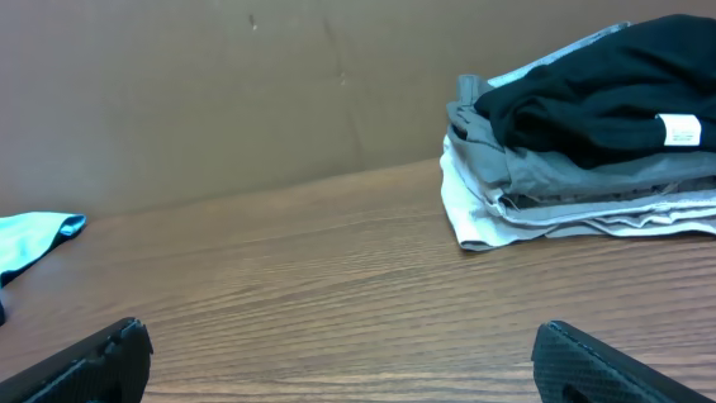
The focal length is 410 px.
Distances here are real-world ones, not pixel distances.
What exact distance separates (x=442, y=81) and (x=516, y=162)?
0.259m

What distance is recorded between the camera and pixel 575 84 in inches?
17.84

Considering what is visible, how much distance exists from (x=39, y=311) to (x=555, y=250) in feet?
1.984

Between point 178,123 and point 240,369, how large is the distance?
446 mm

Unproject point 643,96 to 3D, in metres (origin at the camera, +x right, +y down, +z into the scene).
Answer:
(0.265, -0.098, 0.388)

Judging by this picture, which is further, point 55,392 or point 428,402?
point 428,402

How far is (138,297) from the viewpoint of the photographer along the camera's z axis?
48.0 centimetres

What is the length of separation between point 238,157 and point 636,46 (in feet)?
1.804

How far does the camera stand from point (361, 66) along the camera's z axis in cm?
59.2

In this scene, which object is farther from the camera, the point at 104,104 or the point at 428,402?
the point at 104,104

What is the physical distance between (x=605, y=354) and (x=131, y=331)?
0.306ft

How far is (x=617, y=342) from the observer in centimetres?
28.8

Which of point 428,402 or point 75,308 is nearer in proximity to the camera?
point 428,402

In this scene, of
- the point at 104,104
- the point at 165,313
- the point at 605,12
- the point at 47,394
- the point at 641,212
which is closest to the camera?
the point at 47,394

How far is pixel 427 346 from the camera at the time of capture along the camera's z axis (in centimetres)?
32.2

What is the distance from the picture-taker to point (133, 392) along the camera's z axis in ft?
0.286

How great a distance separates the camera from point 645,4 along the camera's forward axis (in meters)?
0.527

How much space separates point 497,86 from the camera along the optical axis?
21.35 inches

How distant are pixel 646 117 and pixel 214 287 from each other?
0.460 meters

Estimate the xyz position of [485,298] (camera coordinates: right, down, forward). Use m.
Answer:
(0.107, 0.081, 0.352)

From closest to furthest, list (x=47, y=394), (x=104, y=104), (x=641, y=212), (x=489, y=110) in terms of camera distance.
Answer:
1. (x=47, y=394)
2. (x=641, y=212)
3. (x=489, y=110)
4. (x=104, y=104)

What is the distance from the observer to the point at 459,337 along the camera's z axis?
32.3cm

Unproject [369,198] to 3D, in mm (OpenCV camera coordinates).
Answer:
(15, -5, 562)
